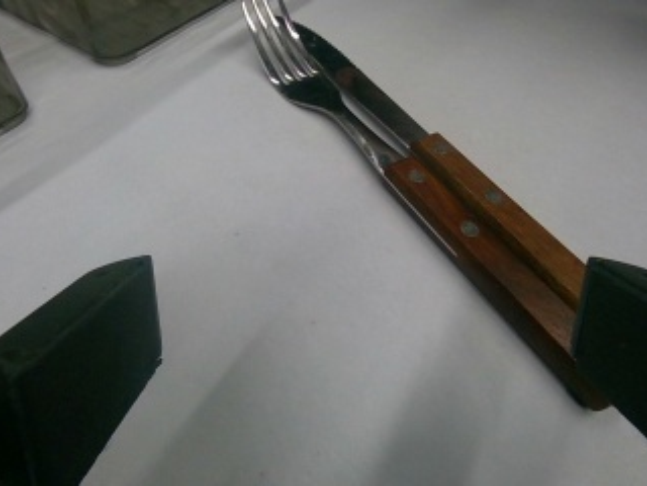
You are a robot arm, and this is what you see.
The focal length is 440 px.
the knife @ (x=373, y=96) z-depth = 19 cm
farther object (point (x=597, y=237) | the fork @ (x=302, y=69)) = the fork @ (x=302, y=69)
point (x=150, y=244) depth estimate = 14 cm
sensor-to-point (x=609, y=430) distance = 12 cm
farther from lens, point (x=643, y=235) or point (x=257, y=63) = point (x=257, y=63)
